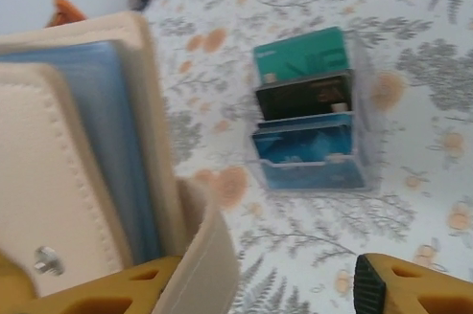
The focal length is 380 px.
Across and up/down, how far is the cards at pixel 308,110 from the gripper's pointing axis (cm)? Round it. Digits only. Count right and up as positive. 3, -5
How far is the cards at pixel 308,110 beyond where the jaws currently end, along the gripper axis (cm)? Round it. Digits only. 22
